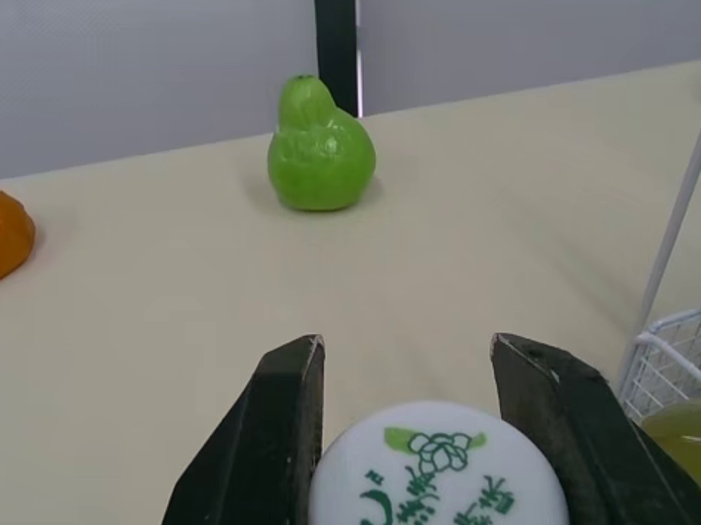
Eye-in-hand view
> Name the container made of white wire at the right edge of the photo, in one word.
Basket
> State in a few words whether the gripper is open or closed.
Partly open, around a white object
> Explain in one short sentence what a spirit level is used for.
A spirit level is used to check whether a surface is perfectly horizontal or vertical.
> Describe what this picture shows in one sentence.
A gripper with dark fingers is around a round white object with a green flower design and green writing, above a cream-colored table with a shiny green pear-shaped object, part of an orange object and part of a white wire basket.
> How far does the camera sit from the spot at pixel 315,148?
38.8 cm
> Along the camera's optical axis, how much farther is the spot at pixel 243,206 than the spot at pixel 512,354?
33.7 cm
